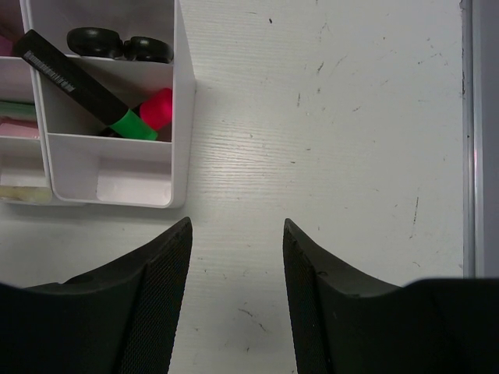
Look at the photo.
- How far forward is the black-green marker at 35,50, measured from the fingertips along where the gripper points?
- 10.6 cm
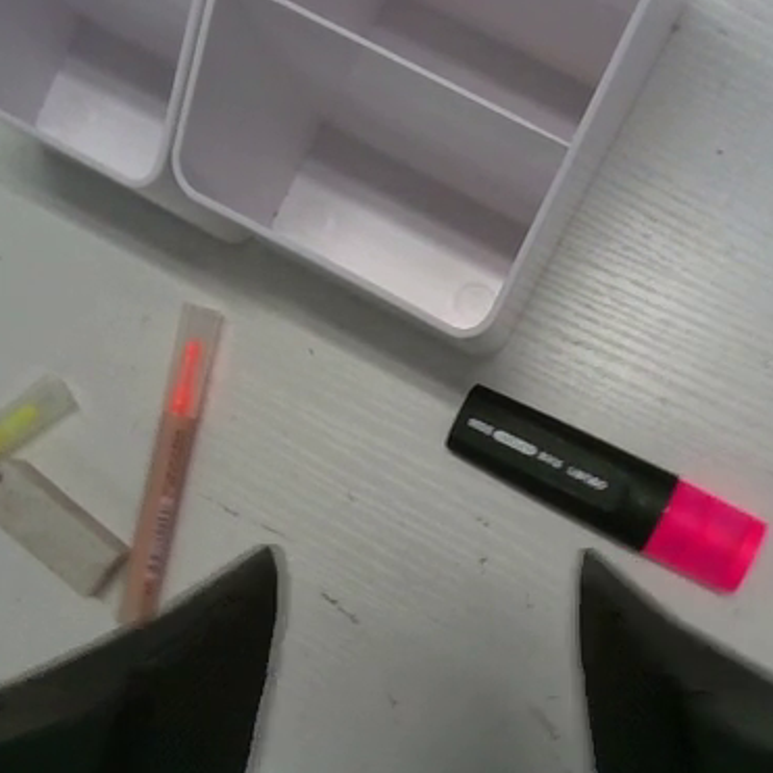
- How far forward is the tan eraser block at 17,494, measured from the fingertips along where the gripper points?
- 9.2 cm
